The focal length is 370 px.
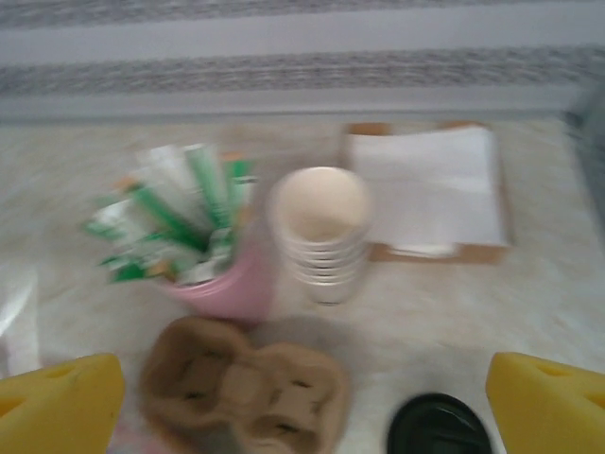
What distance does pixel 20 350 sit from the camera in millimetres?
500

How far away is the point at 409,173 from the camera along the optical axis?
0.53 metres

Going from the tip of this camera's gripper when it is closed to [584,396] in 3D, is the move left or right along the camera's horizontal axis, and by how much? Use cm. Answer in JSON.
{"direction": "right", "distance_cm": 5.2}

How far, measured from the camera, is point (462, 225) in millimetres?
474

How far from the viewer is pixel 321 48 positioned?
0.59 metres

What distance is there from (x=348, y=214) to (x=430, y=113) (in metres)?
0.42

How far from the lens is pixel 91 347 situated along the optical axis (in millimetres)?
492

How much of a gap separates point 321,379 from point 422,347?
144mm

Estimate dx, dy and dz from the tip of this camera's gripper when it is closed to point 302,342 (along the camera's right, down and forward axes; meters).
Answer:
(-0.002, 0.105, 0.374)

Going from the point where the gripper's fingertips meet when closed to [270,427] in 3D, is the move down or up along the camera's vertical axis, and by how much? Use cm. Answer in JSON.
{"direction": "down", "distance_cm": 16.3}

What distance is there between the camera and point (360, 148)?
1.865 feet

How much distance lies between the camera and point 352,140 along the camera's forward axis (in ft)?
1.87

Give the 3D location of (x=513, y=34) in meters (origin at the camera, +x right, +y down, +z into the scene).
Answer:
(0.313, -0.291, 0.545)

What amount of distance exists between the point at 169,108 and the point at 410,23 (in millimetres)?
464

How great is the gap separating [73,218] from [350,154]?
1.524ft

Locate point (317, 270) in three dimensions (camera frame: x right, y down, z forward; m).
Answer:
(0.014, 0.038, 0.361)

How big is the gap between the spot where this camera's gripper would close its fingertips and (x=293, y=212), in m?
0.27

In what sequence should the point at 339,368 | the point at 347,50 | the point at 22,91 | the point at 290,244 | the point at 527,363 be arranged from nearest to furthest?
the point at 527,363 → the point at 290,244 → the point at 339,368 → the point at 347,50 → the point at 22,91

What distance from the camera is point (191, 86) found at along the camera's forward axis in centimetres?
68.1

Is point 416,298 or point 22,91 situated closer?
point 416,298

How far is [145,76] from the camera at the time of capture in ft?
2.20

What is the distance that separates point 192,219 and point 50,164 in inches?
18.99

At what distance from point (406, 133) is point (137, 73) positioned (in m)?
0.49

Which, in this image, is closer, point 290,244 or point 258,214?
point 290,244

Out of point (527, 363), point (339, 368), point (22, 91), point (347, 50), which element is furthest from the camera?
point (22, 91)

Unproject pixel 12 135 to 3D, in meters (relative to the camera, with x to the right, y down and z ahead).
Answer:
(-0.583, -0.192, 0.740)
